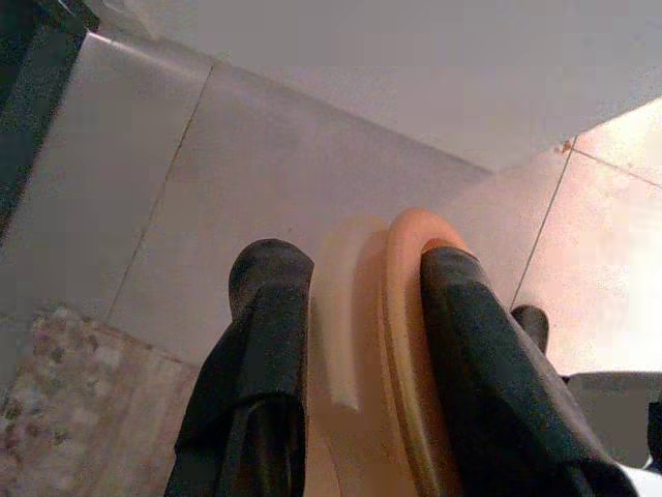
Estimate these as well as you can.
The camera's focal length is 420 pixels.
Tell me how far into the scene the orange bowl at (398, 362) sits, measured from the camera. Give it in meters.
0.065 m
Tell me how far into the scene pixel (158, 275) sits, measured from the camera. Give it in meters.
0.649 m
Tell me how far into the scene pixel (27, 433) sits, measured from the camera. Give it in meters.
0.616 m
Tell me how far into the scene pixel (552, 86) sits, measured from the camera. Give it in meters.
0.398 m
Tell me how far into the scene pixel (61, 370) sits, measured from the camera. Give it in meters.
0.624 m
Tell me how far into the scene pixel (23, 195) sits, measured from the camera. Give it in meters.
0.636 m
